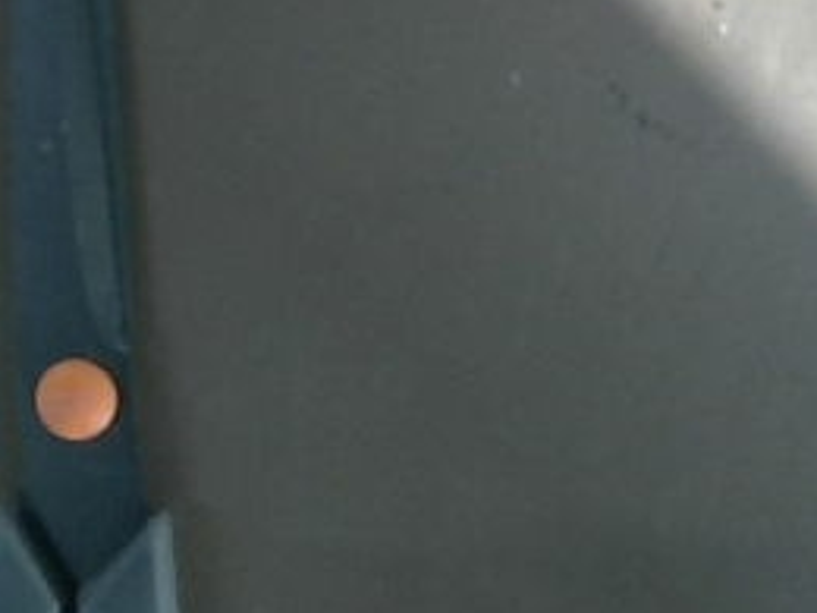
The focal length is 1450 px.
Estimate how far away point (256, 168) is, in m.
0.164
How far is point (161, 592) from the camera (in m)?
0.167
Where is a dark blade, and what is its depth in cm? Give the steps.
Pixel: (67, 155)
Opposite edges: (13, 149), (123, 142)
Size in the image = sqrt((123 - 13)^2 + (149 - 142)^2) = 110 px
Real size: about 1.2 cm
Depth = focal length * real size / size in the image = 1450 * 1.2 / 110 = 15.8 cm
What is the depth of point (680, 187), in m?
0.162
